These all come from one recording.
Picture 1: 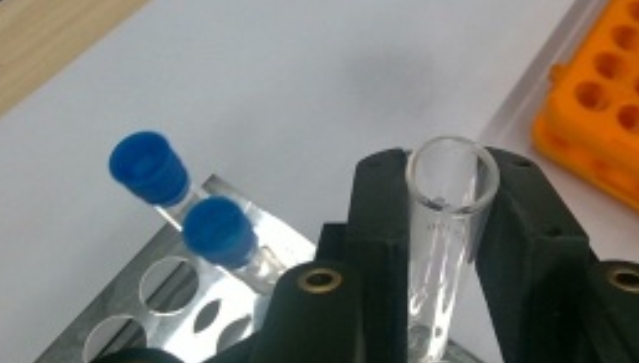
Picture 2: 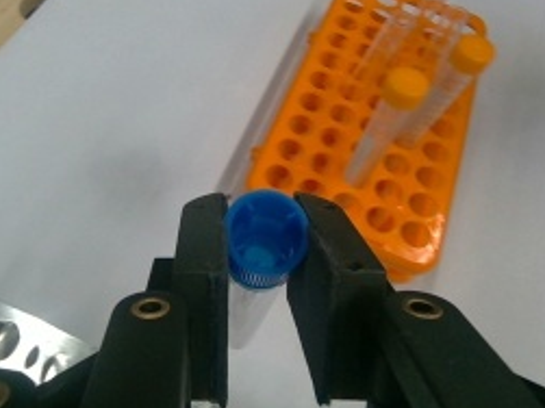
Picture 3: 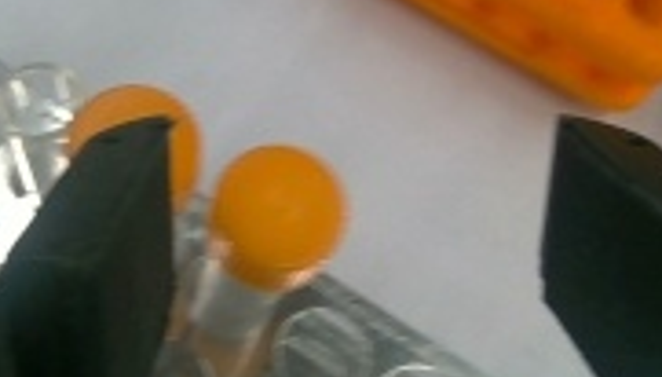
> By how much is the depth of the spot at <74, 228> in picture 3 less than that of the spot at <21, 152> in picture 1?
23.0 cm
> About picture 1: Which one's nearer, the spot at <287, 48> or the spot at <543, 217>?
the spot at <543, 217>
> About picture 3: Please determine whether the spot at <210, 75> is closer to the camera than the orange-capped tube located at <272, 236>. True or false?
false
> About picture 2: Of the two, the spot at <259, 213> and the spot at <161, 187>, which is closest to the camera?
the spot at <259, 213>
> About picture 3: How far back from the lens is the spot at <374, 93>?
roughly 27.8 cm
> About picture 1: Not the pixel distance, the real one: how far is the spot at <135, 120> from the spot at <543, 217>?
roughly 26.9 cm
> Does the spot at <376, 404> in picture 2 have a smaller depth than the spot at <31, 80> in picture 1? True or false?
true
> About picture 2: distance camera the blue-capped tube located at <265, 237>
roughly 9.3 cm
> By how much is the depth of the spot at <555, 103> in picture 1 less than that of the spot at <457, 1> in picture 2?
24.8 cm
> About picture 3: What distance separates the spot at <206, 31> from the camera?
roughly 27.6 cm
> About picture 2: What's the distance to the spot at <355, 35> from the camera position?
roughly 37.2 cm
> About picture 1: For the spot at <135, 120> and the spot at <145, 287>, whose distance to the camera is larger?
the spot at <135, 120>
